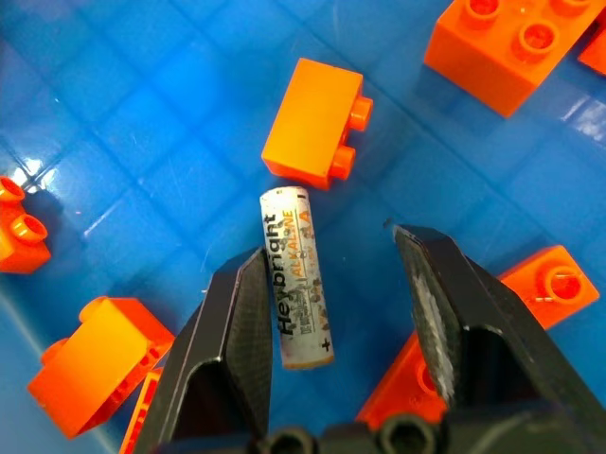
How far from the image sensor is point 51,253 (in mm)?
116

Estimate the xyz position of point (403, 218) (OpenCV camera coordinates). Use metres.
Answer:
(0.031, -0.003, 0.111)

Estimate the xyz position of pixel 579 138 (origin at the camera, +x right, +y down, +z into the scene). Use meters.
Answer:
(0.086, -0.027, 0.113)

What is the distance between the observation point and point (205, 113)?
123 mm

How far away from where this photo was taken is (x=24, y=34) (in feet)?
0.43

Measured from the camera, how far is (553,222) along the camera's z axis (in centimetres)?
11.0

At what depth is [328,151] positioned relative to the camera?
0.10 metres

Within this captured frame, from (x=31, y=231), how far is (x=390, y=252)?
107 mm

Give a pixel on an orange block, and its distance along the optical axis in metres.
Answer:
(312, 122), 0.103 metres

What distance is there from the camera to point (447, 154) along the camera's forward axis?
4.53 inches

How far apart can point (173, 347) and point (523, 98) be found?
10.7 centimetres

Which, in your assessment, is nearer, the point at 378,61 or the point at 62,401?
the point at 62,401

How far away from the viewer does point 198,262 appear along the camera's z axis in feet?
0.37

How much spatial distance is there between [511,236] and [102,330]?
11.9 cm

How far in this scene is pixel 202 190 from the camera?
11.8cm

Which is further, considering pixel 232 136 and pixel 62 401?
pixel 232 136

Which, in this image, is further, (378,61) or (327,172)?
(378,61)

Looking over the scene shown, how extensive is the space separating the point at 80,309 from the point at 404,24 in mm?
138
